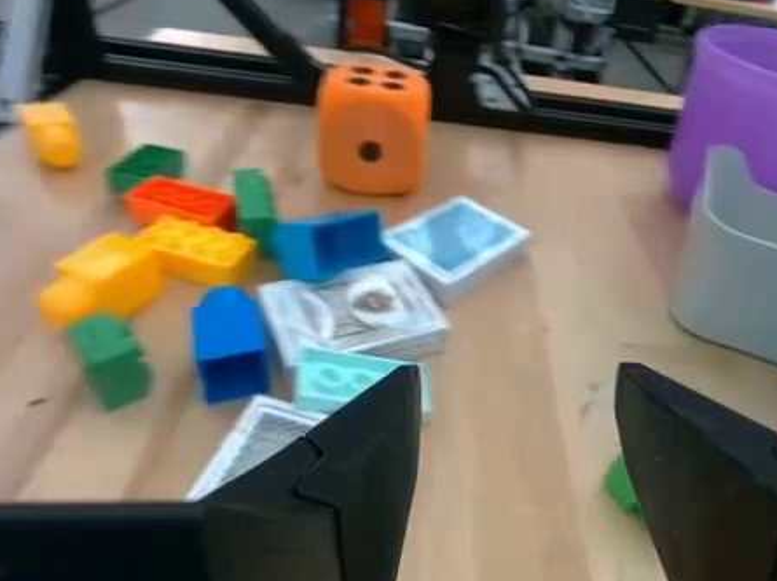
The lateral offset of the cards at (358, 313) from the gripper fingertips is 68 mm to the left.
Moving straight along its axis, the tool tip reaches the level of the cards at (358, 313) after 191 mm.
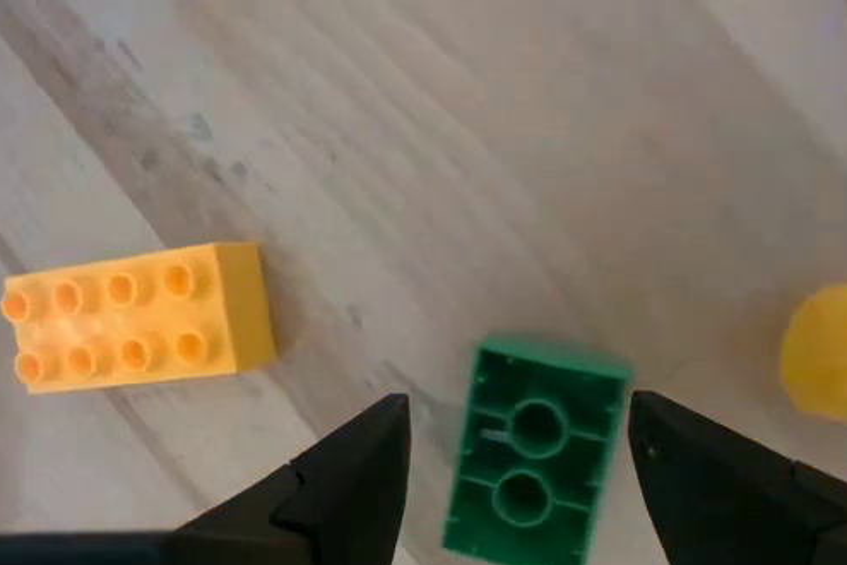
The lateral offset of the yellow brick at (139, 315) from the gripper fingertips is 87 mm to the left.
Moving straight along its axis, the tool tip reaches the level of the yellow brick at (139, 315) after 26 mm.
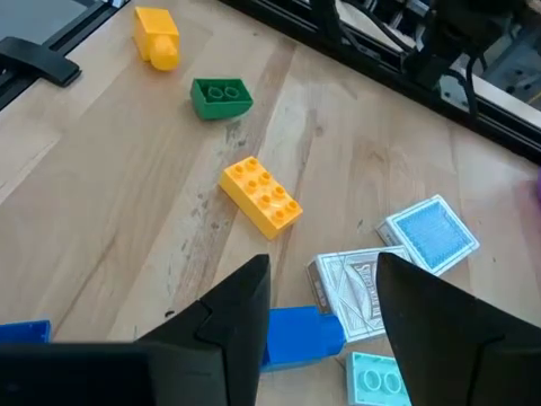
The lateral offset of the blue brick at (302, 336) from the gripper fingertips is 2 mm to the left.
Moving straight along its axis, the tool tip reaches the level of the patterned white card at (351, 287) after 134 mm.
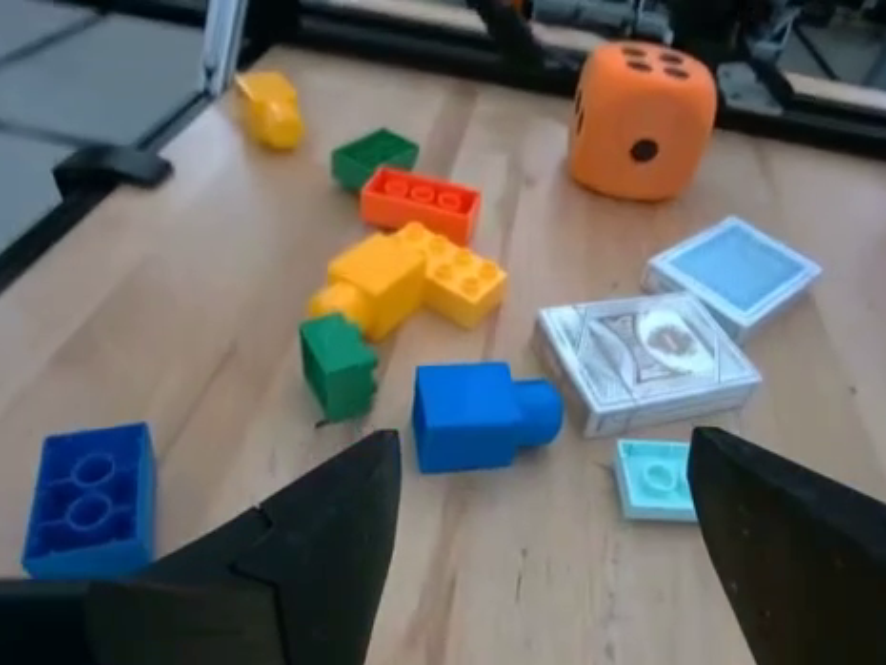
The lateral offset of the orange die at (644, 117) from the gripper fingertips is 87 mm to the right.
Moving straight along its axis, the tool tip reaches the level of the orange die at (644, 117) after 310 mm.
